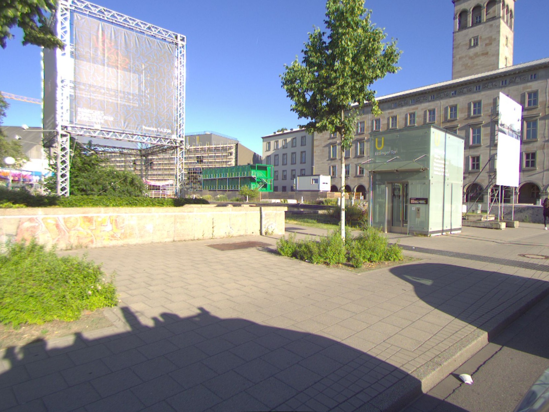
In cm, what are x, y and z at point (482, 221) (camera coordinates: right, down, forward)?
(1130, 79, 1827)

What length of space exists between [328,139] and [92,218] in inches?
2762

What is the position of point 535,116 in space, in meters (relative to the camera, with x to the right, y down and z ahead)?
(36.35, -11.97, 46.49)

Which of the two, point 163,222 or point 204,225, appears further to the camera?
point 204,225

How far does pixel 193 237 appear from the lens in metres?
9.91

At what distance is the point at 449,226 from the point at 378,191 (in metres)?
3.24

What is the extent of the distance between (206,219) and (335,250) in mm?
4452

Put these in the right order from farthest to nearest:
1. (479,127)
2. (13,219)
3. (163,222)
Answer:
(479,127), (163,222), (13,219)

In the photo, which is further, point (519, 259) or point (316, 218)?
point (316, 218)

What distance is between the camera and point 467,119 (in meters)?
53.2

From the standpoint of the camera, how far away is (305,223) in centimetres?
1644

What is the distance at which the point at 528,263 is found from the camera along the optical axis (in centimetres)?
765

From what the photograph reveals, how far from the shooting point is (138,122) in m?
15.2

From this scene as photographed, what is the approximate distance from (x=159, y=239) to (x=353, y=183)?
6397 cm

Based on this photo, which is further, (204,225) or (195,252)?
(204,225)

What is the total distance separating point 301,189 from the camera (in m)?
66.0

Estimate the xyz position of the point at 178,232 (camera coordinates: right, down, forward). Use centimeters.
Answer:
(-267, 71, 960)

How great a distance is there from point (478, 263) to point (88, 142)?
16532 mm

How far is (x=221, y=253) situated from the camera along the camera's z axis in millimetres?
7791

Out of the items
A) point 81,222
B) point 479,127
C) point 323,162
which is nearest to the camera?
point 81,222

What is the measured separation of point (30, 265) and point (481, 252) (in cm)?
990

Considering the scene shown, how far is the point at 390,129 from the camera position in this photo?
14363 millimetres

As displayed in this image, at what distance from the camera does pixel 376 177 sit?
14.9 m
